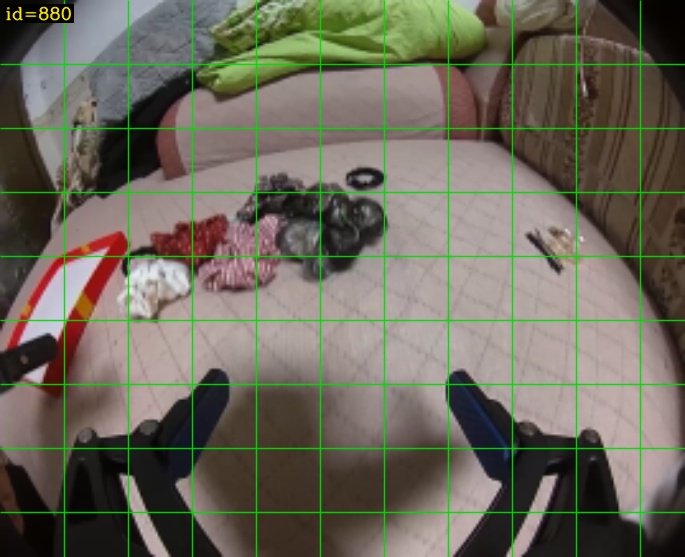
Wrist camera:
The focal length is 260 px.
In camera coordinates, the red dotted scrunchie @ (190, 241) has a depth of 235 mm.
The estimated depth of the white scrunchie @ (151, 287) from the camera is 205 mm.
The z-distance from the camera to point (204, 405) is 81 mm.
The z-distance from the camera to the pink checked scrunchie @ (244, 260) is 219 mm.
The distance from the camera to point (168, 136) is 459 mm.
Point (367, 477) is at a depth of 122 mm.
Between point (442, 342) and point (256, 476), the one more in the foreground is point (256, 476).
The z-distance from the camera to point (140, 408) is 153 mm.
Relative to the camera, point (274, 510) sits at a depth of 111 mm.
